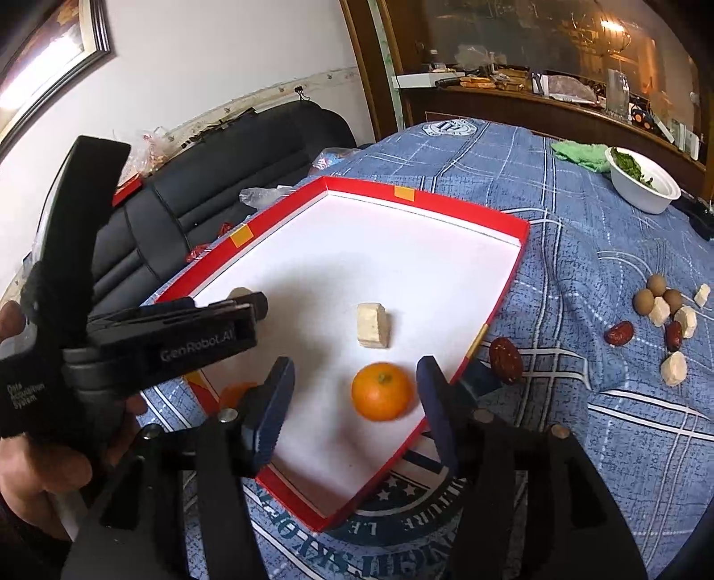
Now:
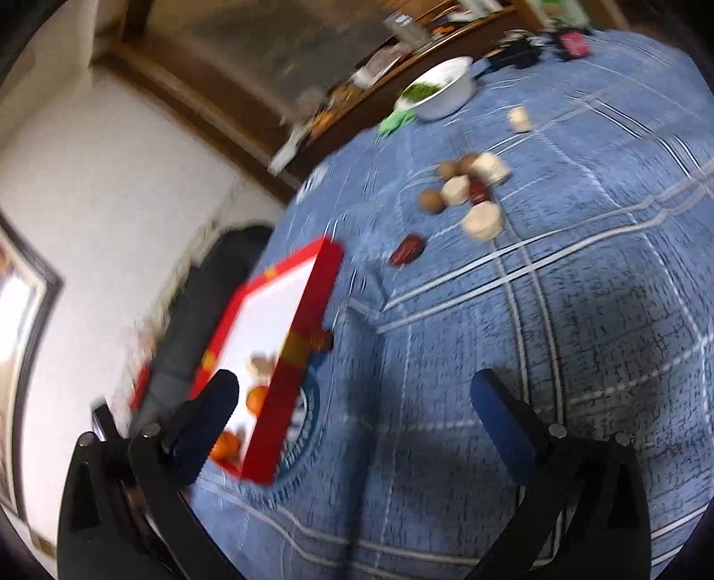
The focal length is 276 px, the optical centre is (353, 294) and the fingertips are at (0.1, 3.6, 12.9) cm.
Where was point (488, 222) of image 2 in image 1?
[682, 376]
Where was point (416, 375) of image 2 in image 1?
[606, 477]
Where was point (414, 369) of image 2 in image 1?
[606, 469]
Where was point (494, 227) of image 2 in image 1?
[679, 381]
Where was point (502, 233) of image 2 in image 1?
[676, 387]
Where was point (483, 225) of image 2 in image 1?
[679, 376]
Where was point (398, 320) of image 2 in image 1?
[607, 408]
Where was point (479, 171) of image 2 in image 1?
[686, 321]
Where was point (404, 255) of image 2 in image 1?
[624, 341]
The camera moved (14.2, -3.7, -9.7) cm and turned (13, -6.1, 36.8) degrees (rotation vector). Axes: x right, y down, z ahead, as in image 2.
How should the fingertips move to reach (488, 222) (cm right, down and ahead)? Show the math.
Match in image 1: (682, 376)
Lens distortion: too large to triangulate
Depth ≈ 14.7 cm
Right of the camera ≈ 8.1 cm
Down from the camera ≈ -4.3 cm
Offset = (right, down, depth) - fingertips = (8.1, -4.3, 14.7) - (0.1, 3.6, 12.9) = (8.0, -7.9, 1.8) cm
Between the fingers? no
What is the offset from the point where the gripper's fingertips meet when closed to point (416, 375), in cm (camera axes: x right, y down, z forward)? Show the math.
Match in image 1: (606, 477)
Lens distortion: too large to triangulate
Depth ≈ 14.0 cm
Right of the camera ≈ 3.4 cm
Down from the camera ≈ 4.4 cm
Offset = (right, down, depth) - fingertips = (3.4, 4.4, 14.0) - (0.1, 3.6, 12.9) = (3.3, 0.8, 1.1) cm
Between the fingers? maybe
